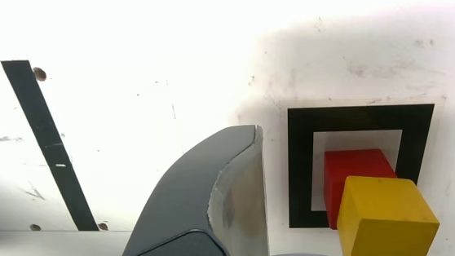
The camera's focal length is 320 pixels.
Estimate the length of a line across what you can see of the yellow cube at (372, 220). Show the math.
Real span ≈ 5.6 cm
Opposite edges: (337, 215), (436, 231)
Apparent span = sqrt((436 - 337)^2 + (231 - 215)^2) = 100 px
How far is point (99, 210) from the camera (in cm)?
27.2
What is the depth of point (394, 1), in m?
0.182
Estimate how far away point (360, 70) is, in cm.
20.2
